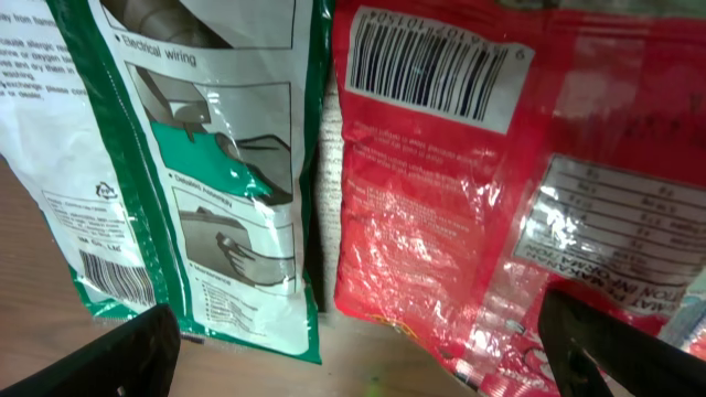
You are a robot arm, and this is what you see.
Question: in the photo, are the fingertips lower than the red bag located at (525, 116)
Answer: Yes.

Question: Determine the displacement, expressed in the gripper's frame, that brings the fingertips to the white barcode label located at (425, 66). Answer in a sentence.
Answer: Move 0.017 m to the right, 0.064 m up and 0.015 m forward.

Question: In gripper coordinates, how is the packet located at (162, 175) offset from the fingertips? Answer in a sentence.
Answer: It needs 0.064 m to the left, 0.027 m up and 0.042 m forward.

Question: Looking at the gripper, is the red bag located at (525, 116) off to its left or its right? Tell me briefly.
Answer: Right for the red bag.

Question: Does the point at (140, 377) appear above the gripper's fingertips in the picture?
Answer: No.

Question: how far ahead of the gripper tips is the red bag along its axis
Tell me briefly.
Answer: Roughly 0.006 m ahead of the tips.

